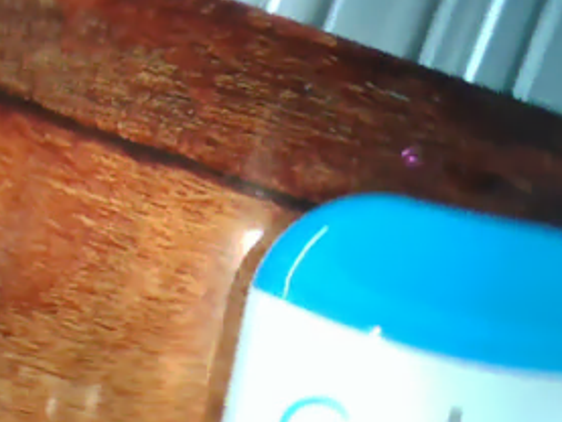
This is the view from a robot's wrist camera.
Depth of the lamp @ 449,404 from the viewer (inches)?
Around 13.0 inches.
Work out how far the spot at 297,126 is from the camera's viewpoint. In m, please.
Approximately 0.348 metres.
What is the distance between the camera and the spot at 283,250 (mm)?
331 millimetres.
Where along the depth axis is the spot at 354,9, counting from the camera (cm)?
35.1 centimetres or so.
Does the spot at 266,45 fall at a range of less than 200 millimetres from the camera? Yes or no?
no
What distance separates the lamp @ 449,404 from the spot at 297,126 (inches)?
It's about 4.5 inches.
